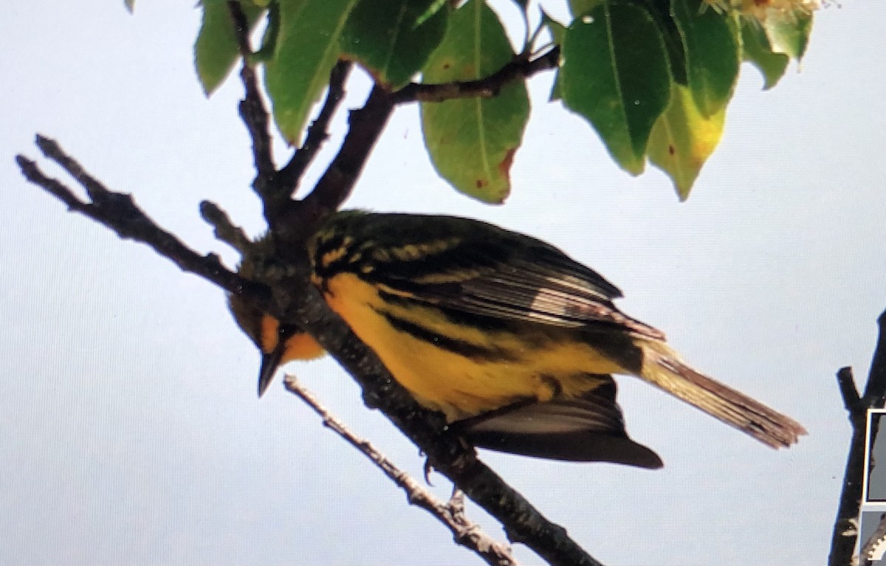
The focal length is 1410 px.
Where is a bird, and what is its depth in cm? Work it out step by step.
Position in the image: (495, 339)
Endpoints: (246, 259), (796, 440)
Span in pixels = √((796 - 246)² + (440 - 259)²) = 579 px
True span ≈ 11.8 cm
Depth = focal length × true span / span in pixels = 1410 × 11.8 / 579 = 28.7 cm
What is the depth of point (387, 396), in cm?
24.6
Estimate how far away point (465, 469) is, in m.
0.262
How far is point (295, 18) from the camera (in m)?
0.209
